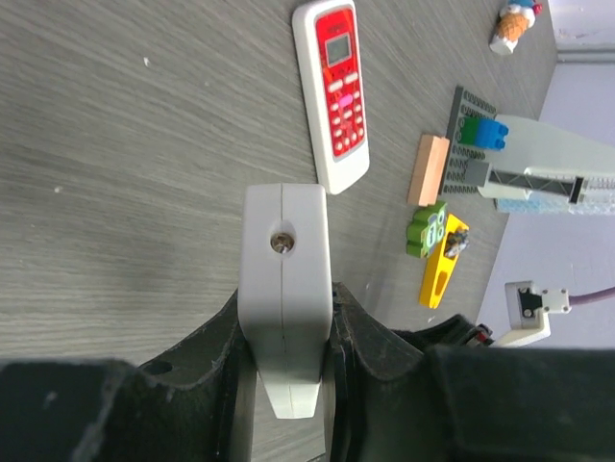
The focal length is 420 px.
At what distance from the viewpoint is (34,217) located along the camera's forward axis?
0.176 metres

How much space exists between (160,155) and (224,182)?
4.7cm

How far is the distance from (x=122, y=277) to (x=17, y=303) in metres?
0.048

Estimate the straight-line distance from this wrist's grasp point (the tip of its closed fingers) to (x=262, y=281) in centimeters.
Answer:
5.7

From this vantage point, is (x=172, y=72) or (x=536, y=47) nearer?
(x=172, y=72)

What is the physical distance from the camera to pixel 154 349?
243 mm

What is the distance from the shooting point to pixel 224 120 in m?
0.242

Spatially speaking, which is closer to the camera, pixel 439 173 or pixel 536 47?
pixel 439 173

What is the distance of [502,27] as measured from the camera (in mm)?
523

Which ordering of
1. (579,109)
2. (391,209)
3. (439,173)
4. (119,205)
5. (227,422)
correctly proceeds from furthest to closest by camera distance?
(579,109) > (439,173) > (391,209) > (119,205) > (227,422)

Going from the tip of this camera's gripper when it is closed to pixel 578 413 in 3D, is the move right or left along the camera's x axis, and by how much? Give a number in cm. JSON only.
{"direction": "right", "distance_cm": 2.6}

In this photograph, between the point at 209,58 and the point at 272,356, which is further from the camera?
the point at 209,58

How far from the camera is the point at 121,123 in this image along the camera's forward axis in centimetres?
19.6

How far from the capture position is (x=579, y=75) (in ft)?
2.774

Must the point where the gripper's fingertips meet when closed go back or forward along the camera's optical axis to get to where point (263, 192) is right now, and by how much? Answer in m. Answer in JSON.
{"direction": "back", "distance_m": 0.050}

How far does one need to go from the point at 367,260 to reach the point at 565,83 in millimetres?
727

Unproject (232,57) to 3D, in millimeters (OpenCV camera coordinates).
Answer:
(-43, -99, 236)

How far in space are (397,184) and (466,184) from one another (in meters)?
0.174

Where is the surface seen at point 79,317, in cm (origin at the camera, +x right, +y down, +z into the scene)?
(-11.3, 4.3, 20.3)

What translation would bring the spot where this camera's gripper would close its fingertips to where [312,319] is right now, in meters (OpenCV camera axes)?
(0.006, 0.001, -0.056)

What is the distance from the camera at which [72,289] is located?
0.646ft

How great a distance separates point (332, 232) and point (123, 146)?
19.8cm

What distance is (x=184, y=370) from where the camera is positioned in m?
0.070

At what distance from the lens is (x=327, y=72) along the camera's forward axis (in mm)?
278

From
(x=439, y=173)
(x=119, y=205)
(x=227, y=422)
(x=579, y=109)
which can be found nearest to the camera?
(x=227, y=422)

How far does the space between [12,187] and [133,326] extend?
9.6cm

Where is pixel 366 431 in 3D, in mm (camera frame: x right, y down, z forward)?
(9, 31, 64)
